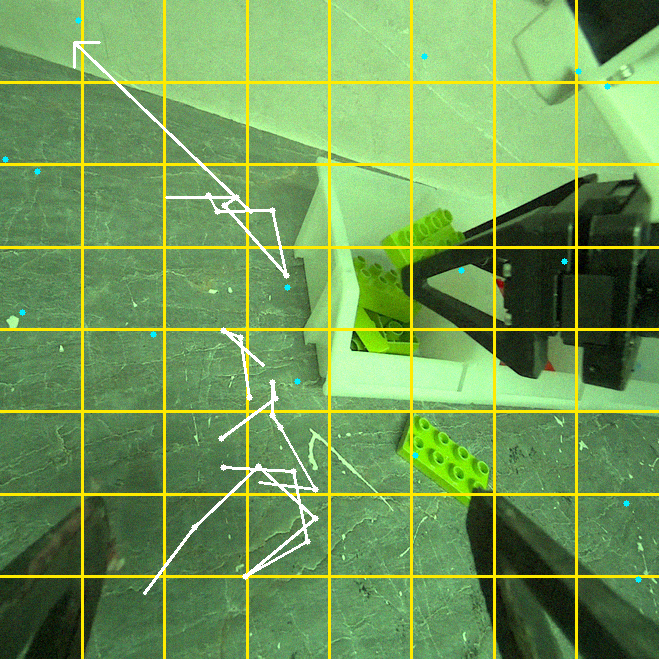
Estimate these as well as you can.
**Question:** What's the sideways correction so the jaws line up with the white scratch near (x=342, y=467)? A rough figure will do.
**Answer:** Probably 0.03 m right.

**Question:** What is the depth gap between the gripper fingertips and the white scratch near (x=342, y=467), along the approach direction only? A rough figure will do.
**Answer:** Approx. 0.11 m.

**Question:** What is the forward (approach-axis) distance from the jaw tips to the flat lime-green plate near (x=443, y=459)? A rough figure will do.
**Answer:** 0.13 m more.

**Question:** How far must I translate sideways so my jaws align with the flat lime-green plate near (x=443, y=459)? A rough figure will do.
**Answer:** It comes to 0.11 m right.

